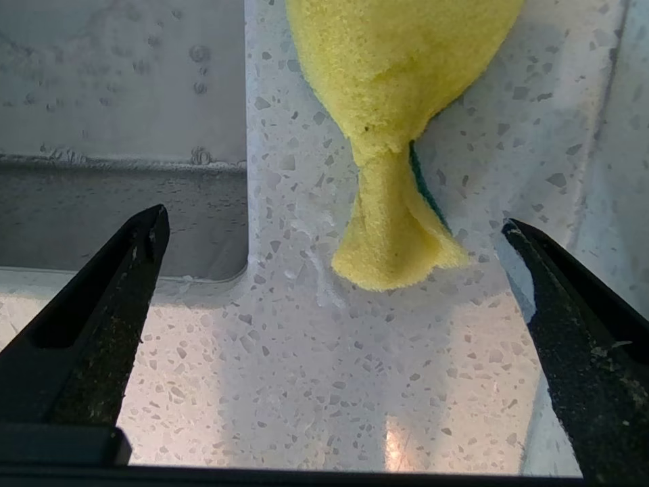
At what distance from the camera does the yellow sponge at (395,101) appear, in millimeters? Leave out the unit.

110

I'd like the distance from the camera to the spot at pixel (34,108). (in millimeters) Leave out the unit.

341

Say how far the yellow sponge at (395,101) is from the spot at pixel (151,93). (in millimeters) Leave out the unit.

287

Depth of the spot at pixel (508,86) from the viewer, in millimeters? Leave out the unit.

126

What is the Euclidean distance between the spot at pixel (34,108) and the spot at pixel (481,127), in millimeters? Leave out the unit.

366

What's the distance to the spot at pixel (259,285) from the camera position, in millimeters? Leave out the unit.

146

Relative to the spot at pixel (618,197), how far back does the spot at pixel (151,93) sit, in millimeters? Leave out the unit.

217

If I'm looking through this camera, how far away is the spot at pixel (225,158), in millimeters? Leave out the unit.

348

